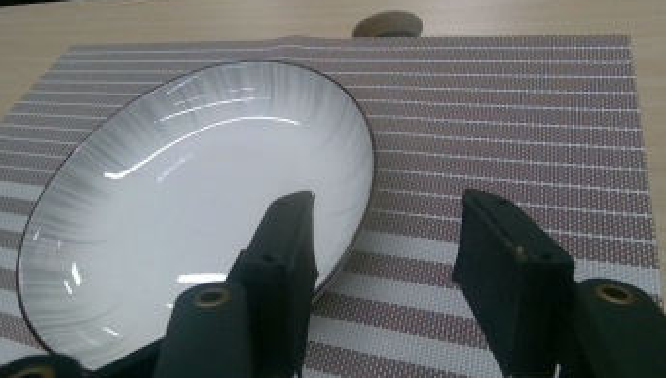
Input: Work out how far pixel (639, 119) is from the camera's viewpoint.
(1) 208mm (2) 96mm (3) 449mm (4) 970mm
Output: 1
Input: How far into the scene is the plate at (189, 182), counting from the camera?
(1) 543mm (2) 1175mm (3) 251mm (4) 2543mm
Output: 3
Input: From the camera, how far is pixel (201, 12)?
(1) 379mm (2) 613mm (3) 993mm
Output: 1
Input: Of the two, pixel (41, 254) and pixel (306, 242), which one is farther back?
(1) pixel (41, 254) (2) pixel (306, 242)
Output: 1
Input: Report the depth value at pixel (400, 92).
(1) 519mm (2) 367mm (3) 260mm
Output: 3
Input: Need depth of pixel (111, 256) from the camera.
(1) 111mm (2) 160mm (3) 230mm (4) 330mm
Output: 3
